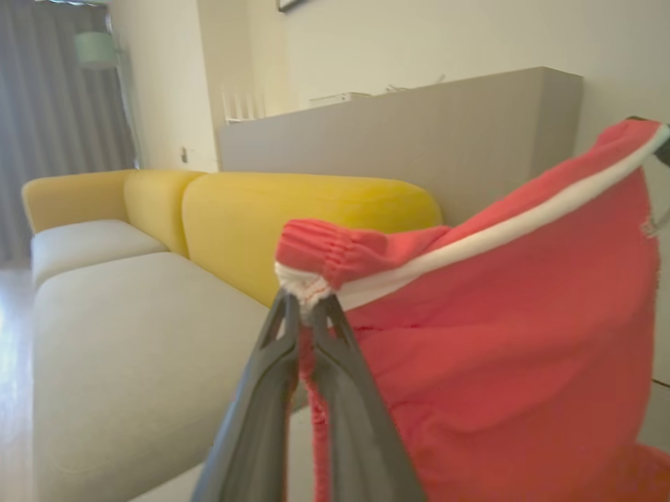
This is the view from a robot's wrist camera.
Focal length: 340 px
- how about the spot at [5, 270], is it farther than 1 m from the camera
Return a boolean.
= True
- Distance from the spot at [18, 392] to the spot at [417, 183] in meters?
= 1.515
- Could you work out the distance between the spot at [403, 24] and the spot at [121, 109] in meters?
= 2.992
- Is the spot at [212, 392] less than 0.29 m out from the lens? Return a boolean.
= False
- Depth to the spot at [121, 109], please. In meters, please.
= 3.060
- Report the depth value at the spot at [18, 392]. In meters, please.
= 1.064
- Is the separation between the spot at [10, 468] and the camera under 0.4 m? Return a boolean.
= False
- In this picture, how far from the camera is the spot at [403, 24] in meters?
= 1.159
